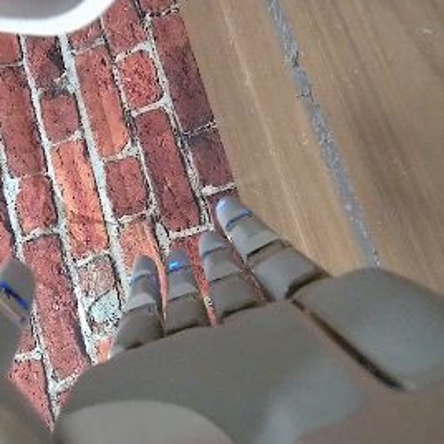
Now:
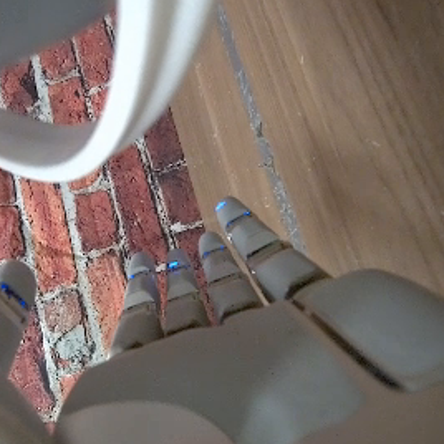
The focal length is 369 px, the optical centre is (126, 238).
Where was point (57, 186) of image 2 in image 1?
[86, 154]
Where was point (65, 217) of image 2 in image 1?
[95, 185]
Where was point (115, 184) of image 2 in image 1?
[144, 149]
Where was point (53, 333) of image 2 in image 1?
[88, 298]
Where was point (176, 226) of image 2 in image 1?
[207, 188]
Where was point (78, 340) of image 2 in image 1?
[112, 304]
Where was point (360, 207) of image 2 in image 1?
[409, 112]
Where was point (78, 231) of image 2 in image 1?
[109, 197]
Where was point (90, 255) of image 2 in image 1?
[121, 221]
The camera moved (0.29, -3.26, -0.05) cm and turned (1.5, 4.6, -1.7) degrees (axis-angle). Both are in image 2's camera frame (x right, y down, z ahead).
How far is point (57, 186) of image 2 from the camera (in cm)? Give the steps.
In image 1: (86, 154)
Lens distortion: small, but non-square pixels can throw off triangulation
Depth ~ 57.4 cm
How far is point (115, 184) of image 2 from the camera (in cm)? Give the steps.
In image 1: (144, 149)
Lens distortion: small, but non-square pixels can throw off triangulation
Depth ~ 56.9 cm
